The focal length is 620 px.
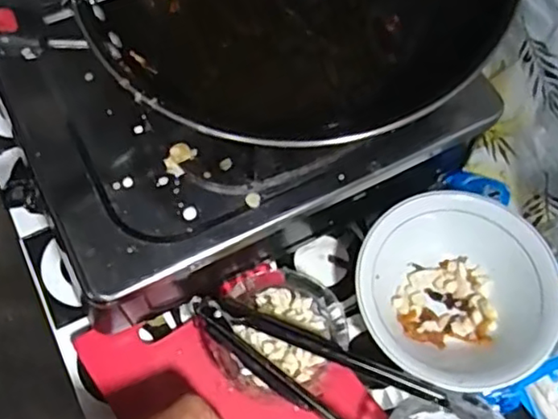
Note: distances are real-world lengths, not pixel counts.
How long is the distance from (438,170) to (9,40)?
0.386 meters

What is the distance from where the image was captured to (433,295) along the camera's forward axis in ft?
1.834

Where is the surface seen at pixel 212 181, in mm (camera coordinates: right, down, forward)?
(-52, -22, 478)

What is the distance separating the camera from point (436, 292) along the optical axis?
559 millimetres

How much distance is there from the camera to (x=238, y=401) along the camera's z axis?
20.53 inches

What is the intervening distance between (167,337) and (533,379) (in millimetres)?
308

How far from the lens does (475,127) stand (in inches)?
20.23

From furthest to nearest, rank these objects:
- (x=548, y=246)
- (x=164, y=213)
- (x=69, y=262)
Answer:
(x=69, y=262)
(x=548, y=246)
(x=164, y=213)

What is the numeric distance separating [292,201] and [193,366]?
0.560 ft

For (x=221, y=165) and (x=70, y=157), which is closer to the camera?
(x=221, y=165)

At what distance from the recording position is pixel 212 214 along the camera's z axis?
0.475m

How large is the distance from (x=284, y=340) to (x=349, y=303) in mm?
105

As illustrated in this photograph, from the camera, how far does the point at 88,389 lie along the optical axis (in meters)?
0.529

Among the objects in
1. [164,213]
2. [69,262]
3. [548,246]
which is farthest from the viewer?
[69,262]

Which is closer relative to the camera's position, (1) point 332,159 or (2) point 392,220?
(1) point 332,159

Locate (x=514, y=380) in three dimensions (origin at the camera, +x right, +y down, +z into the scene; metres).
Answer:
(0.184, 0.134, 0.487)

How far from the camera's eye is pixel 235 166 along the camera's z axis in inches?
18.84

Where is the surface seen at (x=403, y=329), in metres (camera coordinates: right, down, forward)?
(0.107, 0.103, 0.532)

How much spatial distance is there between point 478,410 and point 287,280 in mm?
181

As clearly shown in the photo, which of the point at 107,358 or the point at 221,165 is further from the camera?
the point at 107,358

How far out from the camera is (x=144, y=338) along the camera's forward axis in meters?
0.547

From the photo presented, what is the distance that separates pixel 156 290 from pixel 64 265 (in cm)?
10.6

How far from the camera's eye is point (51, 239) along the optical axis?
0.583 meters
